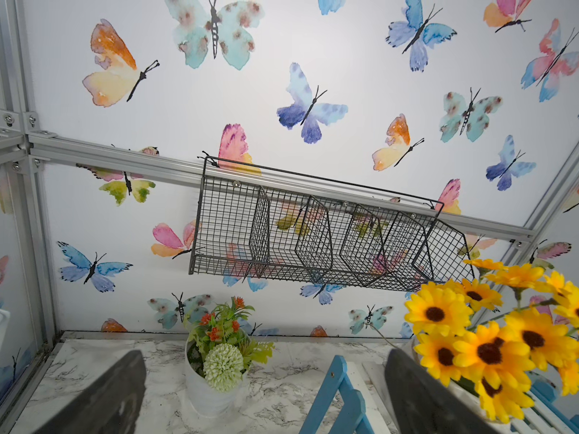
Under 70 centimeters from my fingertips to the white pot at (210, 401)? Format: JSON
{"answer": true}

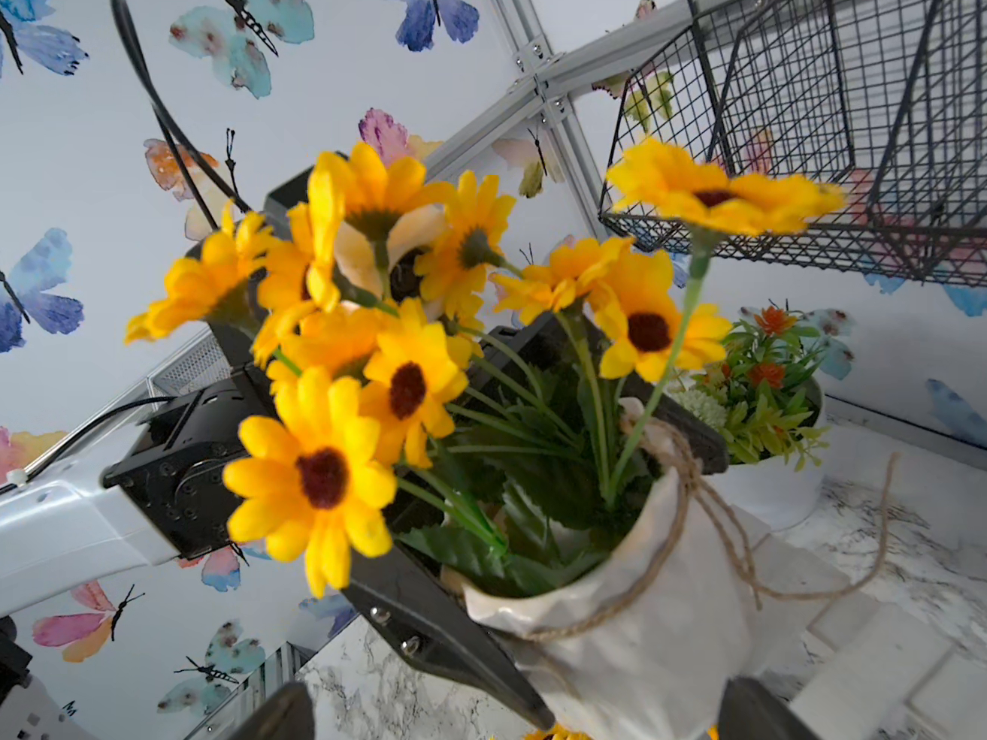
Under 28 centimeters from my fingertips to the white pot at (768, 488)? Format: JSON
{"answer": false}

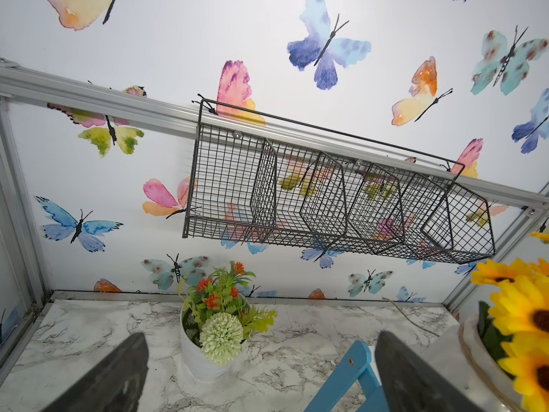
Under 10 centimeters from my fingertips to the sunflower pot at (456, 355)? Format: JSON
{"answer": false}

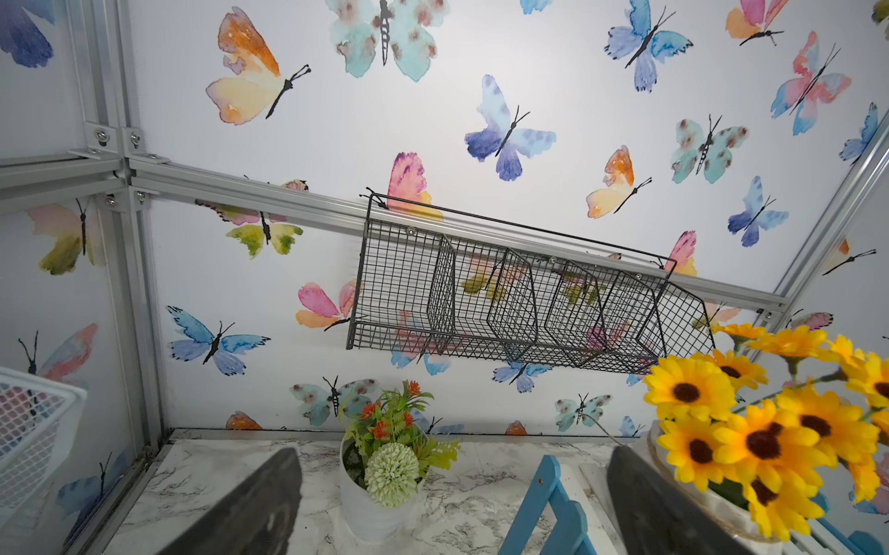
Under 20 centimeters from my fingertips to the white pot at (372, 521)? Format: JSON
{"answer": false}

